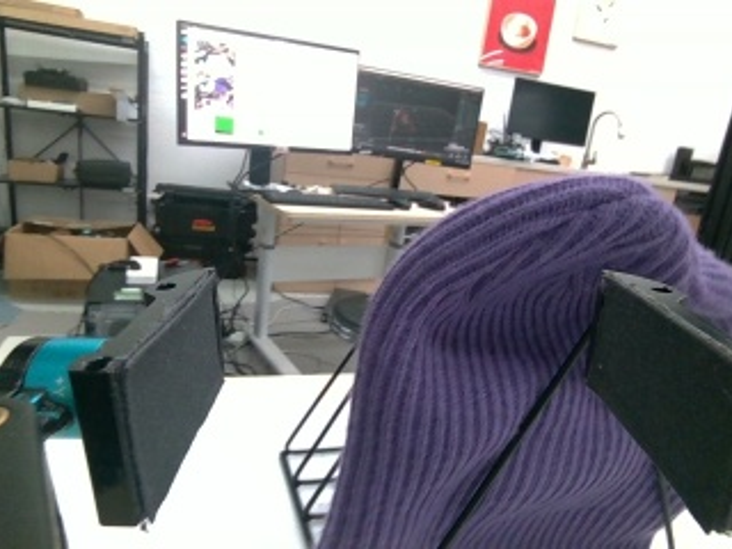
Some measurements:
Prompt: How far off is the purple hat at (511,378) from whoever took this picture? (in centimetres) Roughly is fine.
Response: 20

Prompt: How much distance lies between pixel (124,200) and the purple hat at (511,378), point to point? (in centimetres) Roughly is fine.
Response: 315

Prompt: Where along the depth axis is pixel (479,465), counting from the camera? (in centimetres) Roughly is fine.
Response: 20

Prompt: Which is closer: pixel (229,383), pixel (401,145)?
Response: pixel (229,383)

